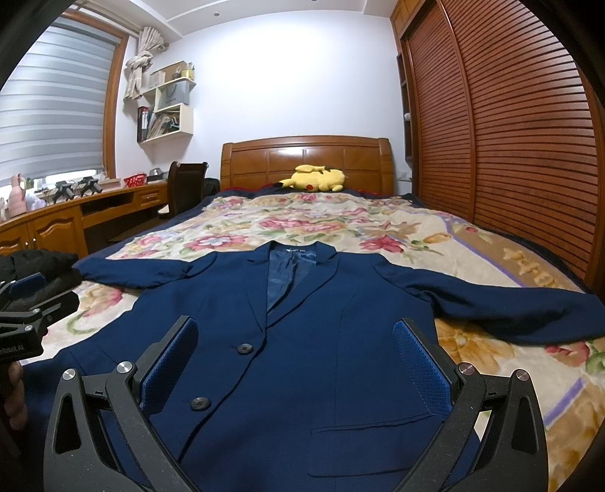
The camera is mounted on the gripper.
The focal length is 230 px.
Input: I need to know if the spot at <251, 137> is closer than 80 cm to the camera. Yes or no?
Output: No
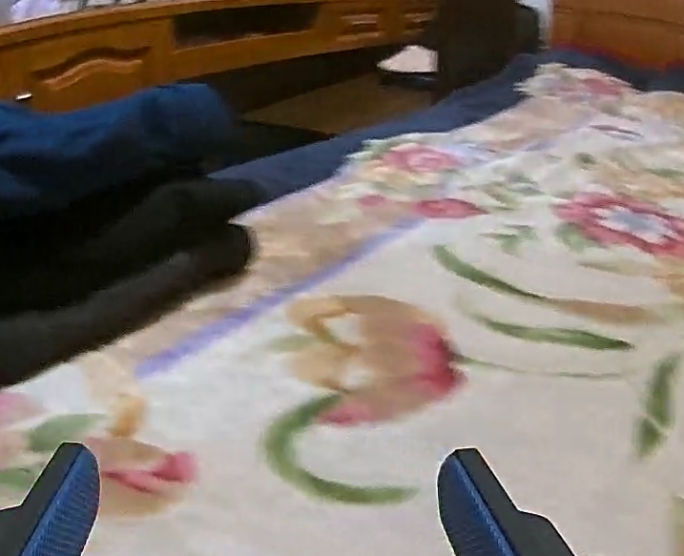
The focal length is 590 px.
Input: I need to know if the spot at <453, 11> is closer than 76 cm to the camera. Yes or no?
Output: No
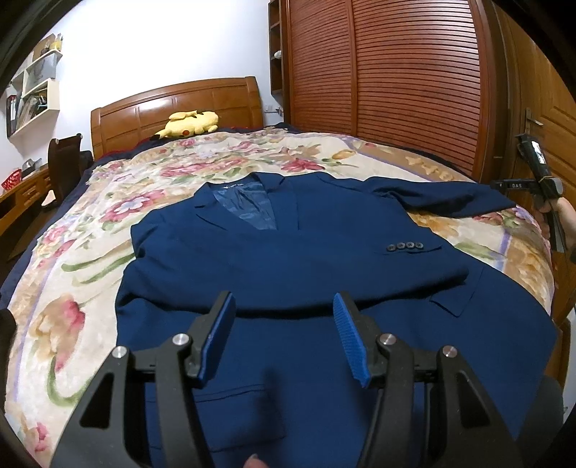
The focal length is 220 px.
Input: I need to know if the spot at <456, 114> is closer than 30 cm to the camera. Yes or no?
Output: No
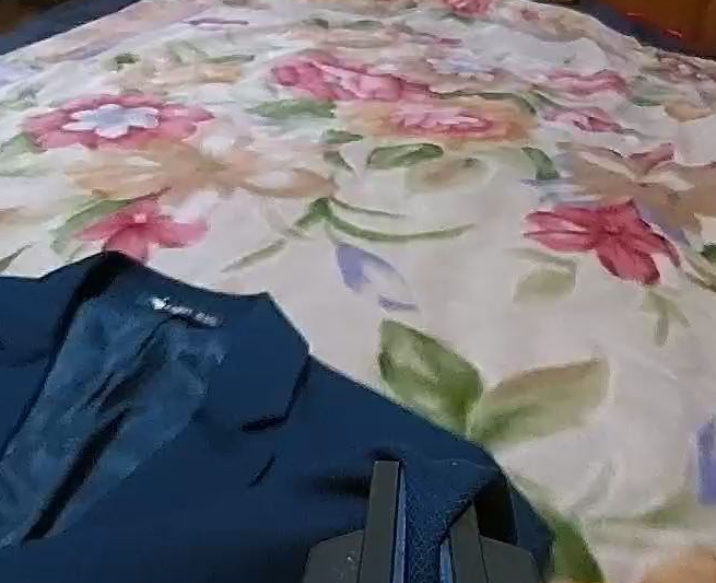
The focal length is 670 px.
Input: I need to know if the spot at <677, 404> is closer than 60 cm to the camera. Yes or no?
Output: Yes
